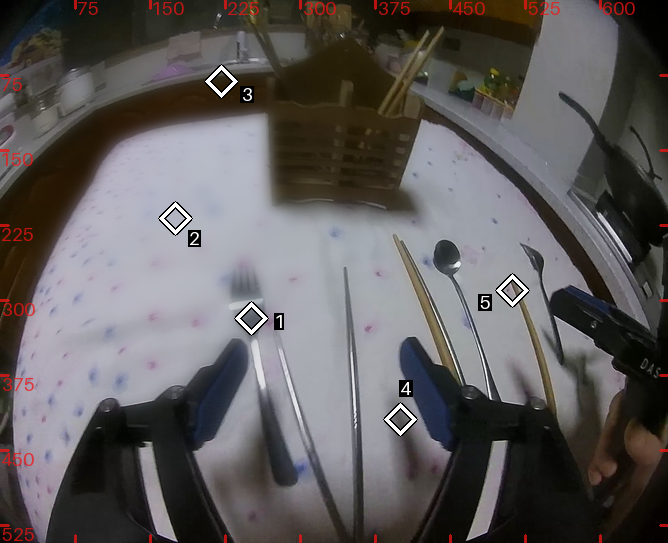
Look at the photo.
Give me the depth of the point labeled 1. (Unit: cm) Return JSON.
{"result_cm": 18.5}
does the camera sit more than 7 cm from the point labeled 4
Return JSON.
{"result": true}
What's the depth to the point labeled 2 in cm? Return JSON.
{"result_cm": 24.7}
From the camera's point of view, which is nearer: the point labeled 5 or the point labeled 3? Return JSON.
{"result": "point labeled 5"}
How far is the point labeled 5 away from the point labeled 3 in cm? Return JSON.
{"result_cm": 127.3}
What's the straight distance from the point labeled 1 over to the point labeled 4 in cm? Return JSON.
{"result_cm": 13.1}
